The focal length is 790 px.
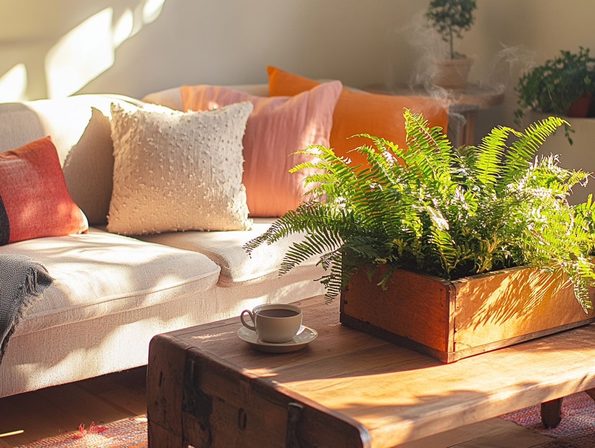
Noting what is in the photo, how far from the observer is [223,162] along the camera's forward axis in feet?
8.70

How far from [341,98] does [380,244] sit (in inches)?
64.8

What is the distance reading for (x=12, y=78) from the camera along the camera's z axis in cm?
296

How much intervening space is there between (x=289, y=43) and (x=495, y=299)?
8.28 feet

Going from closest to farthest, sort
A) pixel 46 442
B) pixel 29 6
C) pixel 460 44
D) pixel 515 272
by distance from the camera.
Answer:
pixel 515 272 < pixel 46 442 < pixel 29 6 < pixel 460 44

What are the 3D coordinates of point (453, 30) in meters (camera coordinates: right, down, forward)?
(0.75, -0.93, 3.79)

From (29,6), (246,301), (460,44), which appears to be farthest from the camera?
(460,44)

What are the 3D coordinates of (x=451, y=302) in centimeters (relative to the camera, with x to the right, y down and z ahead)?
(28, 14, 143)

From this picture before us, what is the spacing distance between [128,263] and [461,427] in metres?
1.02

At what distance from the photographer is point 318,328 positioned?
1.64 meters

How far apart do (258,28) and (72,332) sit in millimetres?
2000

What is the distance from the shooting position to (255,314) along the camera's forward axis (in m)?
1.51

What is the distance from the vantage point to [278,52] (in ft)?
12.3

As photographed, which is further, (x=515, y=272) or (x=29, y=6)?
(x=29, y=6)

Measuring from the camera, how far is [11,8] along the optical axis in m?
2.91

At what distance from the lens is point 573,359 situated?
58.1 inches

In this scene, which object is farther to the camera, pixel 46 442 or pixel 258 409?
pixel 46 442

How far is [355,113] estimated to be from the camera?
3031 millimetres

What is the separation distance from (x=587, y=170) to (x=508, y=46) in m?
0.92

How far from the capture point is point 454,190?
1.52m

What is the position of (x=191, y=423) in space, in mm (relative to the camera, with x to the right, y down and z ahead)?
(-199, 374, 1478)

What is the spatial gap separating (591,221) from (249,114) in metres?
1.50

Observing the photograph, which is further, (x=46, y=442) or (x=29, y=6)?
(x=29, y=6)
